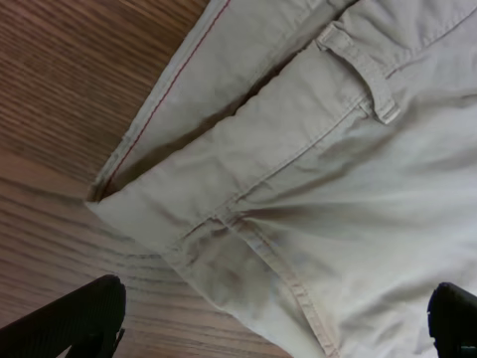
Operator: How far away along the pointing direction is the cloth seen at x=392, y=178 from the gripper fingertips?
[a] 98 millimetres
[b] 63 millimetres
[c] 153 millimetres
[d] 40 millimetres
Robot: [a]
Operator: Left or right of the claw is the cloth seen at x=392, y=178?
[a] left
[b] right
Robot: [b]
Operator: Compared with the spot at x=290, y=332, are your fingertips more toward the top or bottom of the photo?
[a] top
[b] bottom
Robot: [a]
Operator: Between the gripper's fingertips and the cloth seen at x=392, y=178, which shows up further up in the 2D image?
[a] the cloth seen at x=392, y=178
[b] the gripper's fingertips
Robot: [a]
